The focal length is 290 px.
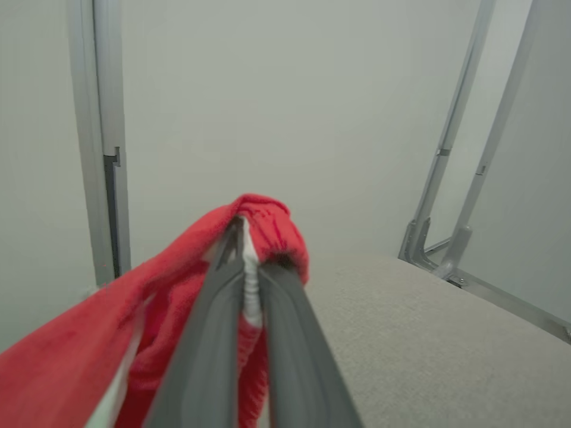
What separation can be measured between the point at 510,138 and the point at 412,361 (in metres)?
0.789

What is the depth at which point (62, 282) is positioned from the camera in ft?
1.495

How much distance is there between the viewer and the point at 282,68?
0.560 m

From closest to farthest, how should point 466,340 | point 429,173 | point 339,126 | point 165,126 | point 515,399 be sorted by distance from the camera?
point 515,399 < point 466,340 < point 165,126 < point 339,126 < point 429,173

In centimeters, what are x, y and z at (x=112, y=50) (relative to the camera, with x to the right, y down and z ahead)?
(-25.1, -23.8, 38.6)

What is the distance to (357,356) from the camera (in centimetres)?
30.1

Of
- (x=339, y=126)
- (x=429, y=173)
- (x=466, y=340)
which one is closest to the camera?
(x=466, y=340)

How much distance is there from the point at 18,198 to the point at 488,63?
1.180 meters

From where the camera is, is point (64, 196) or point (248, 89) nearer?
point (64, 196)

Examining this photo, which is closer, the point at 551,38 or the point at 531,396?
the point at 531,396

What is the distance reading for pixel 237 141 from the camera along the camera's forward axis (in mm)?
567

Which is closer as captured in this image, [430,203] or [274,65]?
[274,65]

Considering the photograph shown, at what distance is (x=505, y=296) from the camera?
90.8 centimetres

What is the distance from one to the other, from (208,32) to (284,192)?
0.365m

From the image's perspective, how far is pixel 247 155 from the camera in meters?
0.594

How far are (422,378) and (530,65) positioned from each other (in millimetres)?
865

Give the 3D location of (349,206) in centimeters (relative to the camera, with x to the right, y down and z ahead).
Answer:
(18.0, -2.2, 84.6)

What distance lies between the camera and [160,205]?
0.521 meters

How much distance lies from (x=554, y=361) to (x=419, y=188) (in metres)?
0.723

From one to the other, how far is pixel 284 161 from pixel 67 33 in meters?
0.442

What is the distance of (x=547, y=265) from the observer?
2.682 feet

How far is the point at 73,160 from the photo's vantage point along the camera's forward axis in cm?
40.5

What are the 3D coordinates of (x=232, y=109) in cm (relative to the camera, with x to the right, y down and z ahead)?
(-10.0, -19.8, 53.6)
